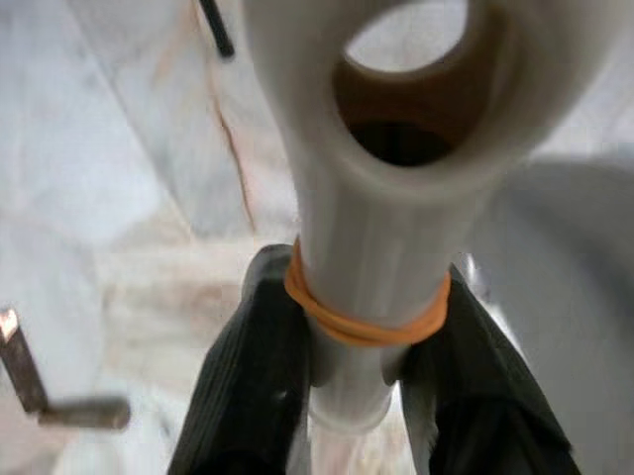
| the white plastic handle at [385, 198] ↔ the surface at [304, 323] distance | 0.030 m |
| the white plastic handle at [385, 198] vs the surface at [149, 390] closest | The white plastic handle at [385, 198] |
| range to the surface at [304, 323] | 0.065 m |
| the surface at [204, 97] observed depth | 0.638 m |
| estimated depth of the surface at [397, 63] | 0.594 m |
